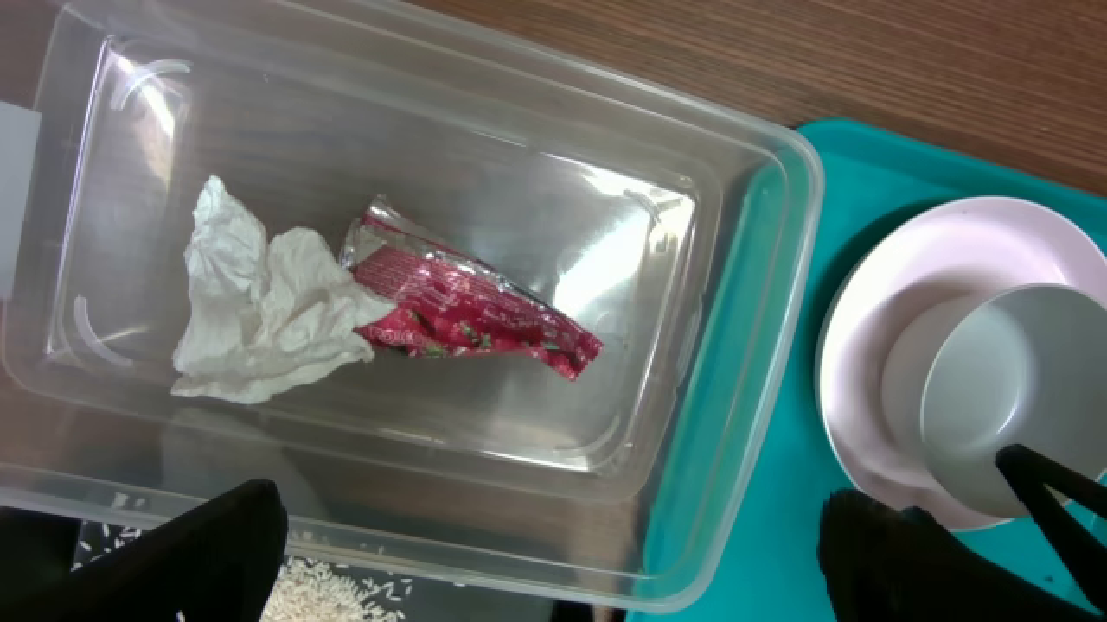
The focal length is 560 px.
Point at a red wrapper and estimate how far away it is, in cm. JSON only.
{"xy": [467, 313], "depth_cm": 25.9}
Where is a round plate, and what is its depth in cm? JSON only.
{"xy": [986, 244], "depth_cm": 31.3}
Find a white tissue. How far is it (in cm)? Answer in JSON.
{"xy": [282, 304], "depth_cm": 23.9}
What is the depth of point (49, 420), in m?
0.270
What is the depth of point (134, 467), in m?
0.278
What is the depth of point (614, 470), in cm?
31.3
